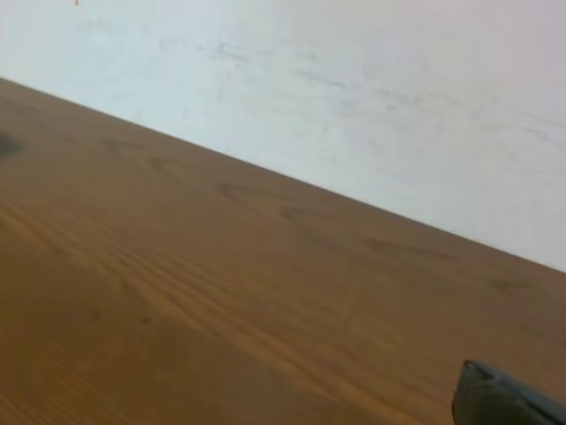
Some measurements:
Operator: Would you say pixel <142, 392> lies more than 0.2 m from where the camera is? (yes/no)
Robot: Yes
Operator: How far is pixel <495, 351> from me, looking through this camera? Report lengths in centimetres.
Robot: 41.8 cm
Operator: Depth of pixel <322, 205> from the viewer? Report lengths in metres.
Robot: 0.613 m
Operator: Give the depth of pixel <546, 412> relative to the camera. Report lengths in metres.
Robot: 0.076 m
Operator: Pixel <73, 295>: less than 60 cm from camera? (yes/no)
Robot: Yes
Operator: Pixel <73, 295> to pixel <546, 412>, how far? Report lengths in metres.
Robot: 0.356 m
